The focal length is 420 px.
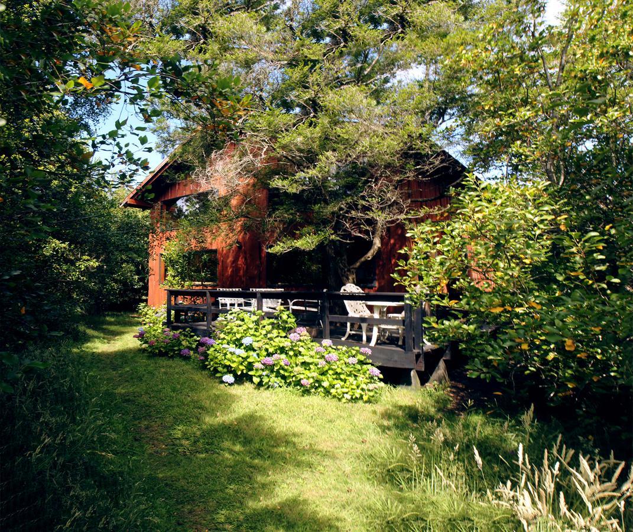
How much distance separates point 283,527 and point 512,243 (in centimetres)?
326

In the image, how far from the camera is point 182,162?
1132 centimetres

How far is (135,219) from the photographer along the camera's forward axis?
1125 centimetres

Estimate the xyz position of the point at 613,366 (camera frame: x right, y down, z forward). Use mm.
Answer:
(2618, 882, 3723)

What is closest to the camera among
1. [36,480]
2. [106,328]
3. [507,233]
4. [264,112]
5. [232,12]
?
[36,480]

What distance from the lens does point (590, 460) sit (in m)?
4.05

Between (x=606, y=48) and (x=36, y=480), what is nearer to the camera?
(x=36, y=480)

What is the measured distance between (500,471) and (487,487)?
806 mm

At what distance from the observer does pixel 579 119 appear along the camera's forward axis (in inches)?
138

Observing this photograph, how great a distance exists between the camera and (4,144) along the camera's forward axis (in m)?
2.74

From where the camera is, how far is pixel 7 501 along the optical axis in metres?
2.77

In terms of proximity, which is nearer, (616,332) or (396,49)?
(616,332)

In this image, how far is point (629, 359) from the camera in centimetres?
330

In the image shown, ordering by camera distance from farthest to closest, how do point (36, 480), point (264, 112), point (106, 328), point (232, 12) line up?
point (106, 328) > point (232, 12) > point (264, 112) > point (36, 480)

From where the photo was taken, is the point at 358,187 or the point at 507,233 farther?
the point at 358,187

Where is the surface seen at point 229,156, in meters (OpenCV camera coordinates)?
(-1.96, -2.46, 9.53)

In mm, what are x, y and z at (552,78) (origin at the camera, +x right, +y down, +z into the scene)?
(3365, -2678, 6031)

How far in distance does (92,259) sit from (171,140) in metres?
3.85

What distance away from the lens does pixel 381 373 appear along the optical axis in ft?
25.8

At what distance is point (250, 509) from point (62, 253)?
5.33 meters

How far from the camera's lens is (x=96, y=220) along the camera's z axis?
7.46 m

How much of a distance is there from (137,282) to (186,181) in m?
6.01

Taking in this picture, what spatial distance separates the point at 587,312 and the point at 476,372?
150 cm
